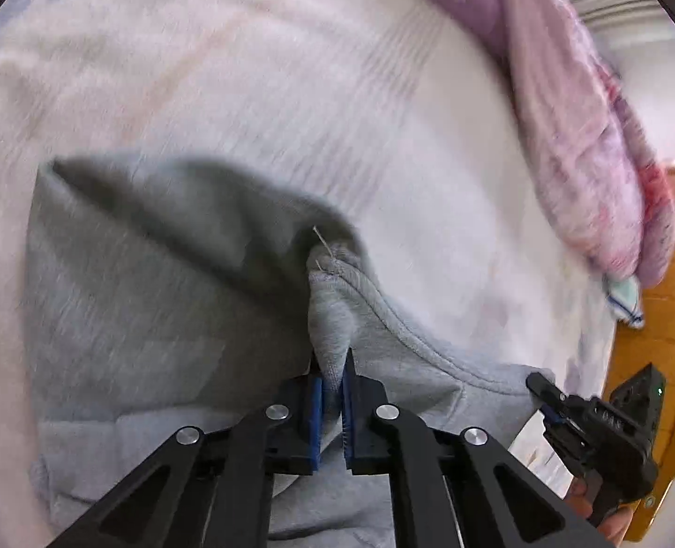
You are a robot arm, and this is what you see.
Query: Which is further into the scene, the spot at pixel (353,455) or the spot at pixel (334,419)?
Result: the spot at pixel (334,419)
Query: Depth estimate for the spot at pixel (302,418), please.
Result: about 0.077 metres
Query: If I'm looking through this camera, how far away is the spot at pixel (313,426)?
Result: about 0.075 metres
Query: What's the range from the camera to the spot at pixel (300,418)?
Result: about 0.077 metres
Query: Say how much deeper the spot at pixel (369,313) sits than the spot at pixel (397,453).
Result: about 0.058 metres
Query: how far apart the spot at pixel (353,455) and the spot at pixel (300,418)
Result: about 0.020 metres
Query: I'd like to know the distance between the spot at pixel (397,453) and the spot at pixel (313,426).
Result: about 0.026 metres
